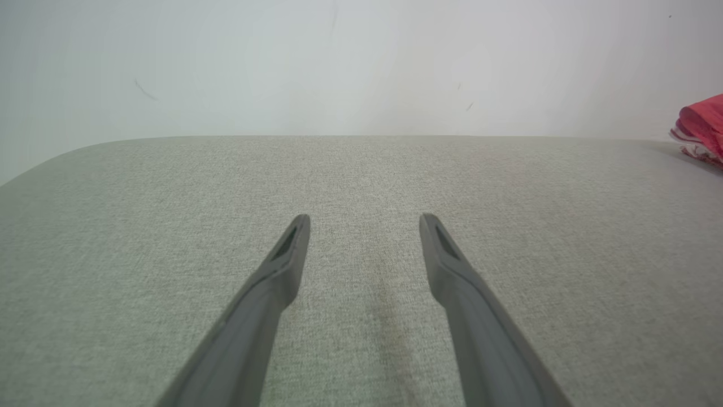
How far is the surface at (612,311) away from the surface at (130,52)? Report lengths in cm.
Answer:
59.5 centimetres or so.
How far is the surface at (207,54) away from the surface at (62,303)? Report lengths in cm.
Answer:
38.8 centimetres or so.
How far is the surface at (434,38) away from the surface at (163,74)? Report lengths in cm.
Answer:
42.5 centimetres or so.
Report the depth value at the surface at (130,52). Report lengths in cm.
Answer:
Looks like 38.6 centimetres.
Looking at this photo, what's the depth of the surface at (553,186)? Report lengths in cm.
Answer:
24.0 centimetres, roughly.
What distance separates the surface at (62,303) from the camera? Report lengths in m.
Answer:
I'd estimate 0.131 metres.
